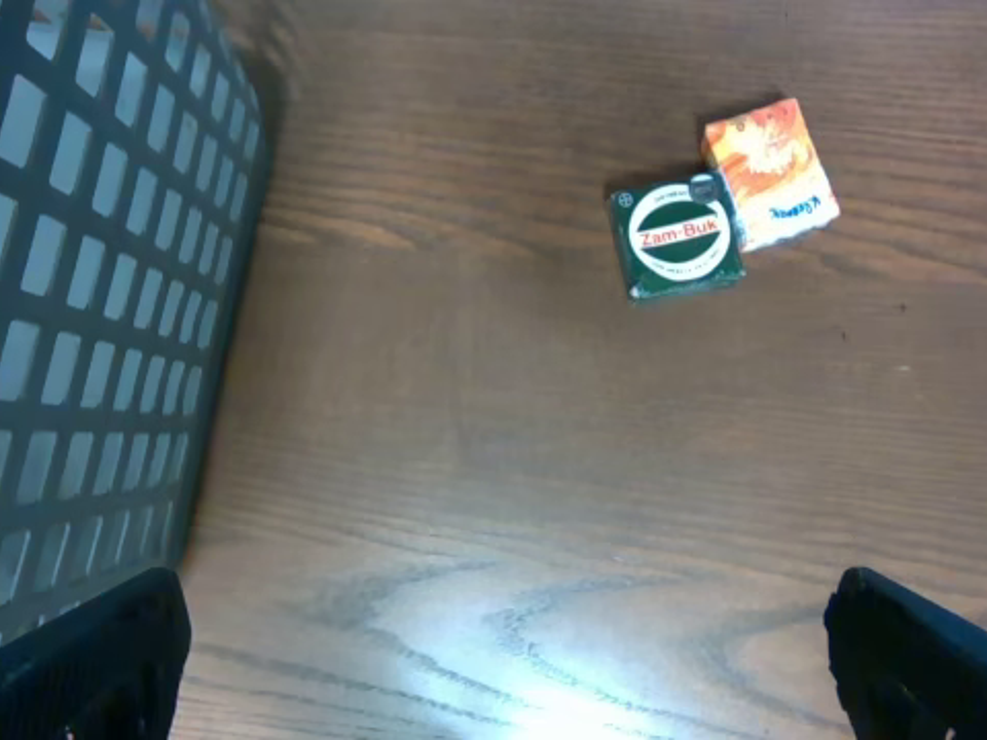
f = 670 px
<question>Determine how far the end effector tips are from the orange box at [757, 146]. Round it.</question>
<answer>0.35 meters</answer>
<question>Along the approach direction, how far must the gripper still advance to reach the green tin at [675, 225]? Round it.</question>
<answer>0.30 meters</answer>
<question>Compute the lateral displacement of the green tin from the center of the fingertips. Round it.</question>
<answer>right 0.10 meters</answer>
